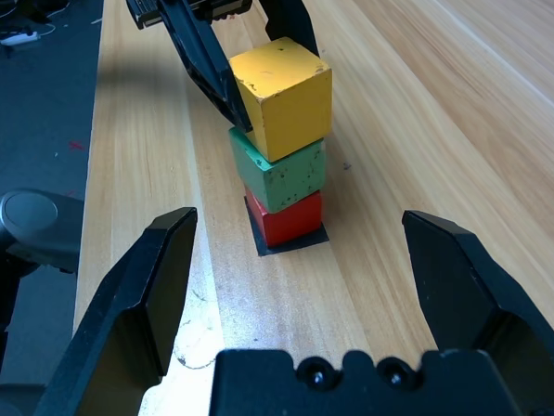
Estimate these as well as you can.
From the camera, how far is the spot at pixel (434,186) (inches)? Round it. 11 inches.
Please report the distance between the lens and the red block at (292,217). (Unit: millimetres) The camera is 232 millimetres from the red block at (292,217).
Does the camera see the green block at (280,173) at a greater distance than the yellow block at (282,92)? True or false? True
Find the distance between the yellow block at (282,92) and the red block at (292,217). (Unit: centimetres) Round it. Looks like 9 centimetres.
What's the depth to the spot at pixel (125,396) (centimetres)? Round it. Its depth is about 8 centimetres.
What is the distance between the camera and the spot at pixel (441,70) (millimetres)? About 354 millimetres.
